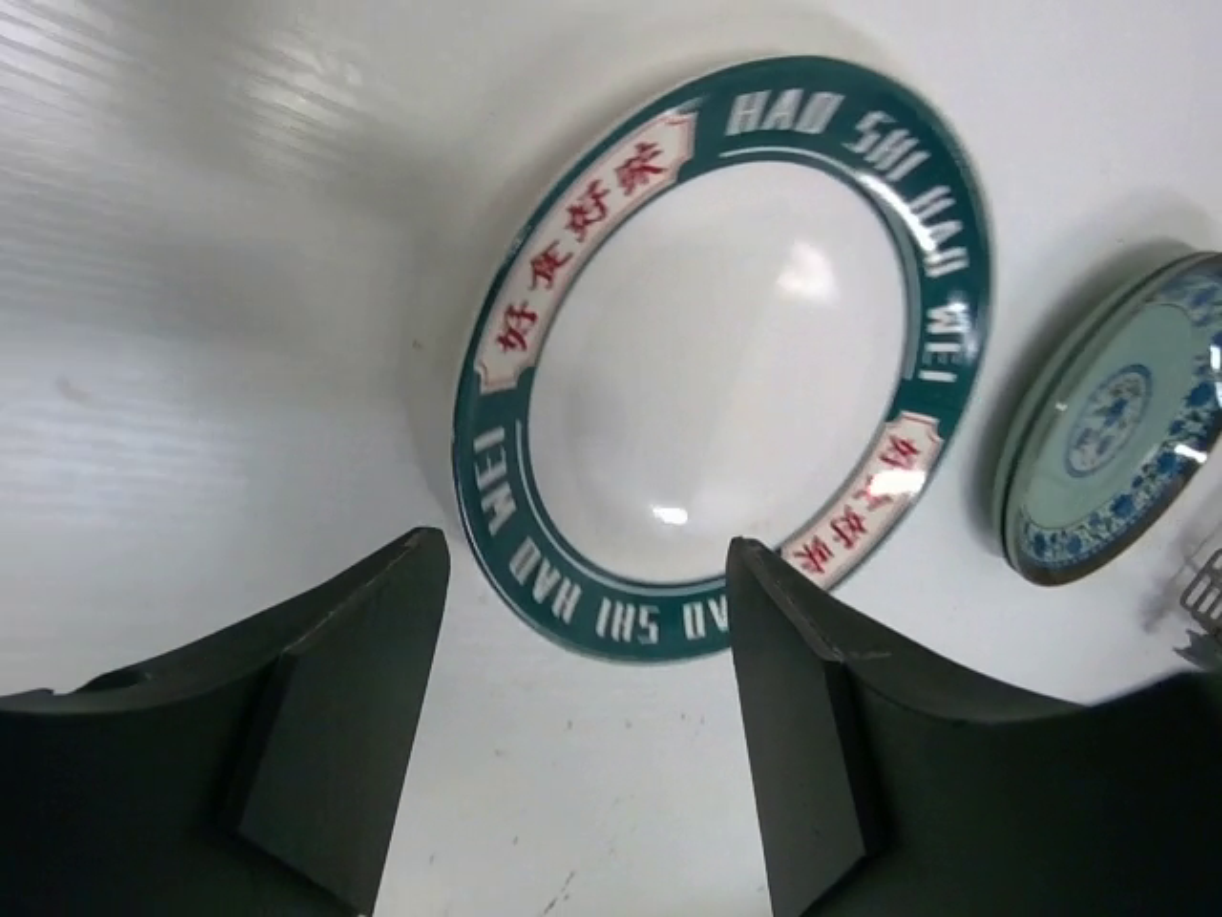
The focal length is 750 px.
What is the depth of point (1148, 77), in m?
0.249
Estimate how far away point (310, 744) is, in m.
0.085
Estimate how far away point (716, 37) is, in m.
0.177
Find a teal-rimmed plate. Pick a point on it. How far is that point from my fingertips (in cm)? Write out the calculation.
Where the fingertips would meet: at (580, 549), depth ≈ 14.9 cm
Teal-rimmed plate: at (736, 344), depth ≈ 21.9 cm
Ahead = object depth - fingertip depth = 21.9 - 14.9 = 7.0 cm
Right of the fingertips ≈ 4.3 cm
Down from the fingertips ≈ -5.2 cm
Distance = √(ahead² + right² + down²) = √(7.0² + 4.3² + (-5.2)²) = 9.7 cm
